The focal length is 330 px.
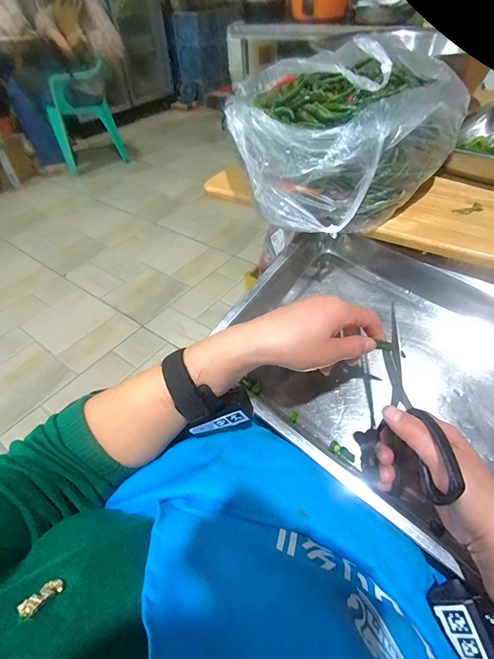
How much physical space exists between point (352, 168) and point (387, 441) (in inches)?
11.49

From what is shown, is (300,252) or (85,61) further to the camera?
(85,61)

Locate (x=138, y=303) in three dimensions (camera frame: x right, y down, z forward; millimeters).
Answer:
(-462, -110, 1416)

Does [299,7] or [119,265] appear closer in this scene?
[119,265]

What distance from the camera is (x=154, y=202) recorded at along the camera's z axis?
203.4 centimetres

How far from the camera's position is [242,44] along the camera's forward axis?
2.007m

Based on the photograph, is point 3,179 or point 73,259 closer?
point 73,259

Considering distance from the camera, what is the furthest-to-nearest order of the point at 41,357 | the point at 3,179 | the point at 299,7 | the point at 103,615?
the point at 3,179
the point at 299,7
the point at 41,357
the point at 103,615

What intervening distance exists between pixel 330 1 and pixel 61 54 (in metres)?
1.544

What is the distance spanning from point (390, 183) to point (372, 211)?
36 mm

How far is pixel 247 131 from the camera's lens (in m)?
0.411

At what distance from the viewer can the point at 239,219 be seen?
1.863 meters

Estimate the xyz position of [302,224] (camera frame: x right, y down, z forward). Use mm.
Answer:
(68, -128, 407)

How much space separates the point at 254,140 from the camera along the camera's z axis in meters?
0.411

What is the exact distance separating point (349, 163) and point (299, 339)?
0.215 meters

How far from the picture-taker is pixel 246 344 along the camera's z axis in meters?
0.285

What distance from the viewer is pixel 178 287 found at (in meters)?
1.454

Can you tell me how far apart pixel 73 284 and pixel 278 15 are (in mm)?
2059

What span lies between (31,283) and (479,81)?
1708 mm

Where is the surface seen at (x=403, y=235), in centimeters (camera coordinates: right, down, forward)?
(19.4, -11.7, 41.4)

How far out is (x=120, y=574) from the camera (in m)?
0.175

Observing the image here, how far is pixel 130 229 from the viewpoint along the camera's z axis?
1.719m

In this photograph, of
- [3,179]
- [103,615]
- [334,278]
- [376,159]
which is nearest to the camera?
[103,615]
